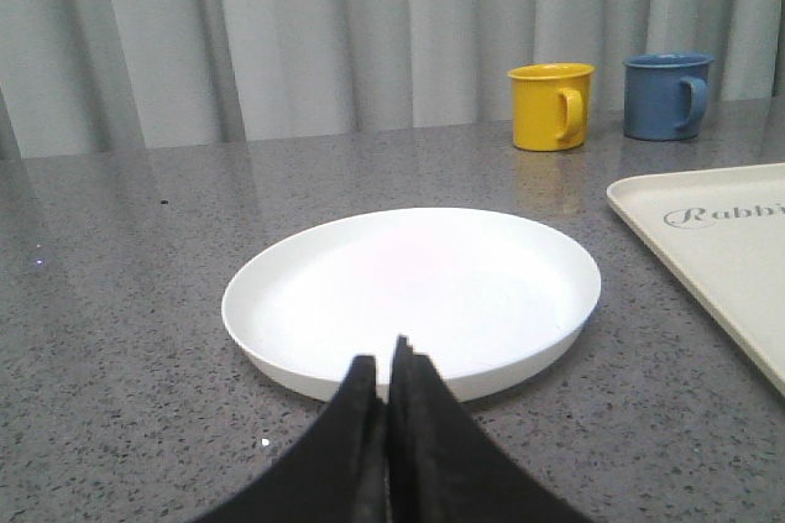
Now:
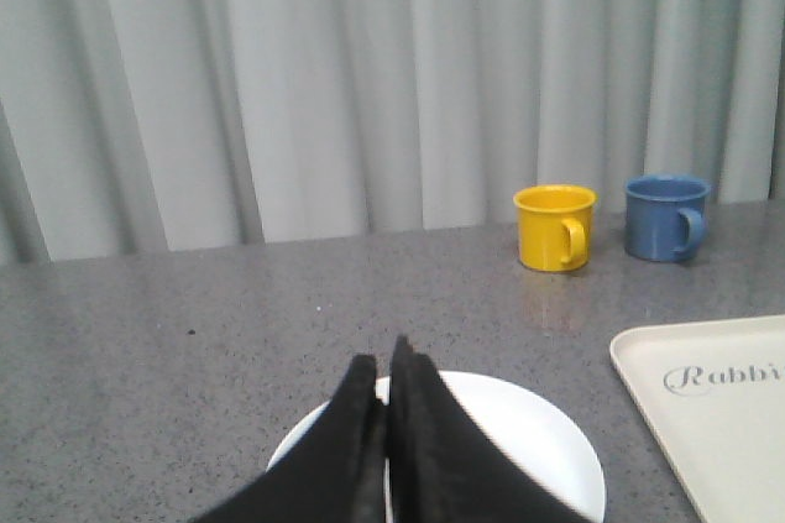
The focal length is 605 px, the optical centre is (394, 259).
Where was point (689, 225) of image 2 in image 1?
[691, 93]
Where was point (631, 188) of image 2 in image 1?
[630, 62]
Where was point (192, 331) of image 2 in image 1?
[164, 203]
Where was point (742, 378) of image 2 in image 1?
[748, 215]
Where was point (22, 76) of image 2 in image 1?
out of view
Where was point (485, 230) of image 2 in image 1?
[477, 126]
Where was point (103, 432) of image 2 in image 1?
[62, 275]
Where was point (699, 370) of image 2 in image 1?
[701, 210]
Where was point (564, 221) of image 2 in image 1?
[560, 90]
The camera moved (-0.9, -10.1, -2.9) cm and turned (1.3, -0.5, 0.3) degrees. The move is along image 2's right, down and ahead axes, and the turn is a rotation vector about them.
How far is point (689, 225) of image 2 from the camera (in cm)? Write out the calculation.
In image 1: (691, 93)
Lens distortion: small
Without the rotation = (691, 93) rotated by (-1.3, 0.5, -0.3) degrees = (695, 105)
Disparity in y = 105 - 225 = -120 px
Pixels from centre = 105 - 259 = -154 px
Depth = (focal length × move down - pixels from centre × move ahead) / disparity = (605 × (-10.1) - (-154) × (-2.9)) / (-120) = (-6110.5 - 446.6) / (-120) = -6557.1 / (-120) = 54.6 cm
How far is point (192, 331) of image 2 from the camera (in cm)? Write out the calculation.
In image 1: (164, 203)
Lens distortion: small
Without the rotation = (164, 203) rotated by (-1.3, 0.5, -0.3) degrees = (170, 218)
Disparity in y = 218 - 331 = -113 px
Pixels from centre = 218 - 259 = -41 px
Depth = (focal length × move down - pixels from centre × move ahead) / disparity = (605 × (-10.1) - (-41) × (-2.9)) / (-113) = (-6110.5 - 118.9) / (-113) = -6229.4 / (-113) = 55.1 cm
